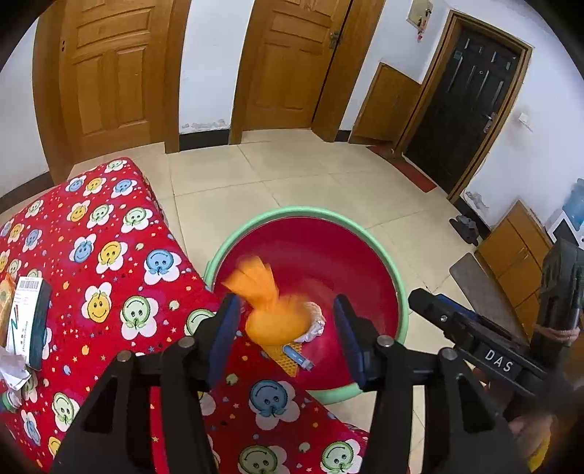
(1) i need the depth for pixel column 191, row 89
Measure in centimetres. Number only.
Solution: 100.4
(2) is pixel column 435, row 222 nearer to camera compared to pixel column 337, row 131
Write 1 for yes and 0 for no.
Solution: 1
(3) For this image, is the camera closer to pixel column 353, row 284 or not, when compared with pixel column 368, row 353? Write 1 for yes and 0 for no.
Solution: 0
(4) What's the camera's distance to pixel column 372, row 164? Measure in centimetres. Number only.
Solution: 179.4
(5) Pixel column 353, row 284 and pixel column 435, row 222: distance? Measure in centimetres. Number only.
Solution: 153.1
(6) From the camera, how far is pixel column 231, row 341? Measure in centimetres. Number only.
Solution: 9.6
